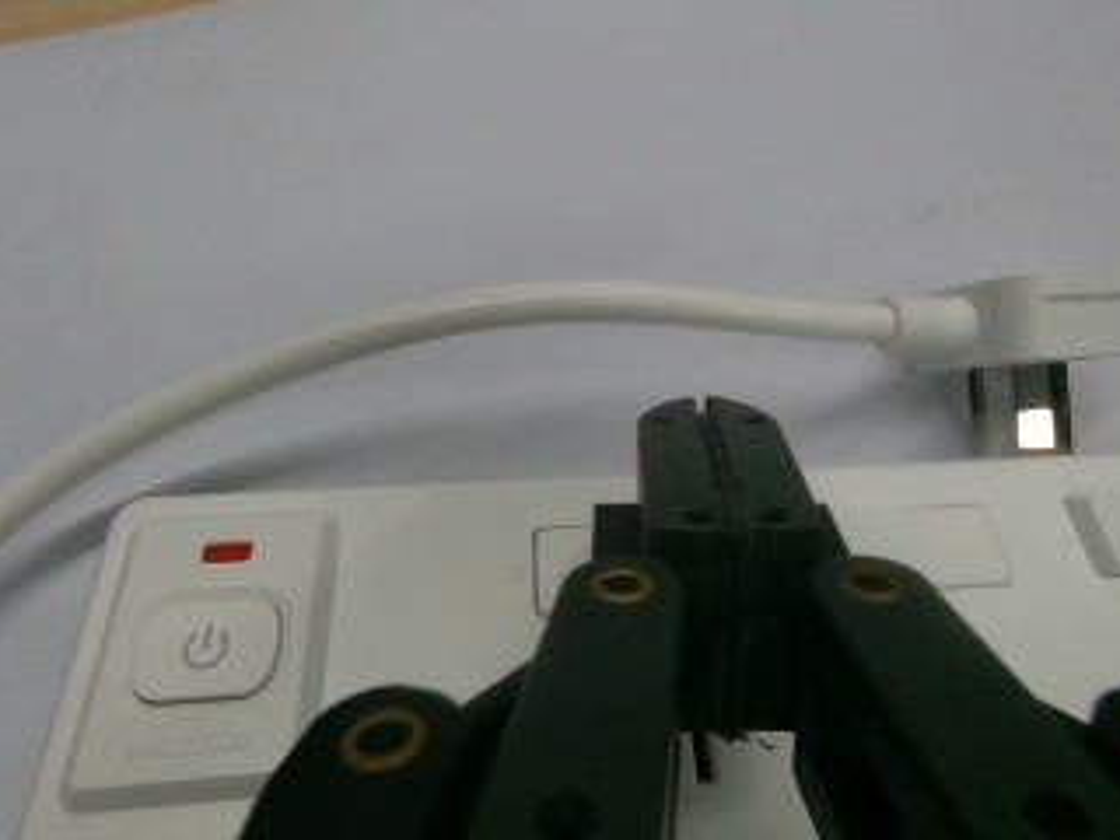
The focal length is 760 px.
What depth would a depth sensor at the camera report for the plug at [1051, 320] (centimeters)? Answer in a sentence.
From the lens, the plug at [1051, 320] is about 13.7 cm away.

How wide does the power button at [211, 638] measure (centimeters)? Answer in a sentence.
Edge to edge, the power button at [211, 638] spans 1.8 cm.

Please tell me the depth of the red light at [222, 551] as seen from the camera. Report lengths in centimeters. Answer in a sentence.
Looking through the camera, the red light at [222, 551] is about 10.8 cm away.

